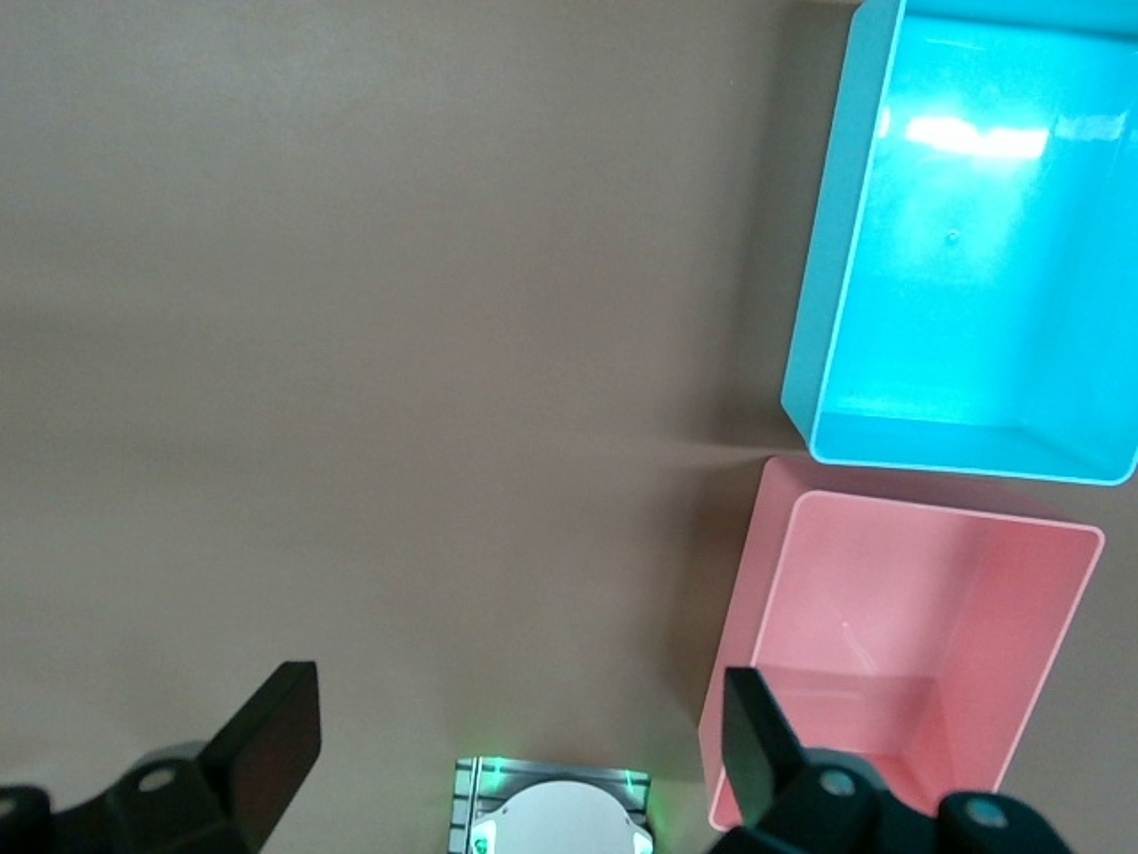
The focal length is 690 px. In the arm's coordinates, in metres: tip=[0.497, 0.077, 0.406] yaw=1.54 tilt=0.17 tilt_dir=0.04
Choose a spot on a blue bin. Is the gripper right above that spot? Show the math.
Blue bin: pixel (822, 303)
Going straight down, the gripper lands at: (547, 364)
Error right in the image ≈ 0.191 m
Error up in the image ≈ 0.051 m
Image right, in the arm's axes = (cos(yaw), sin(yaw)) = (cos(1.54), sin(1.54)) = (0.031, 1.000)
Image up, in the arm's axes = (-sin(yaw), cos(yaw)) = (-1.000, 0.031)
Move = error right × image right + error up × image up = 0.191 × (0.031, 1.000) + 0.051 × (-1.000, 0.031) = (-0.045, 0.193) m
Target = tip + move = (0.497, 0.077) + (-0.045, 0.193) = (0.452, 0.270) m
Distance to move = √((-0.045)² + 0.193²) = 0.198 m
Lined up (within 0.02 m)? 0.198 ≥ 0.02, so no
